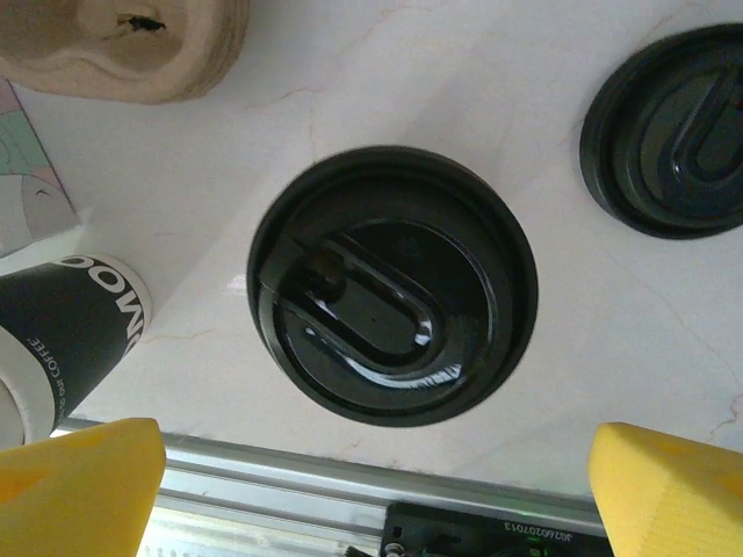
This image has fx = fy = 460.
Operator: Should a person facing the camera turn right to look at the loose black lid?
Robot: No.
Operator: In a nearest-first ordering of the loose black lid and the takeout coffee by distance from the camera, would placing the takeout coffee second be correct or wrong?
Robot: Wrong.
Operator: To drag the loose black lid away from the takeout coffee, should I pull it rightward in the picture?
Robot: Yes.
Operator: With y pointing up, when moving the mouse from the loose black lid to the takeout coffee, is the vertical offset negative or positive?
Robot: Negative.
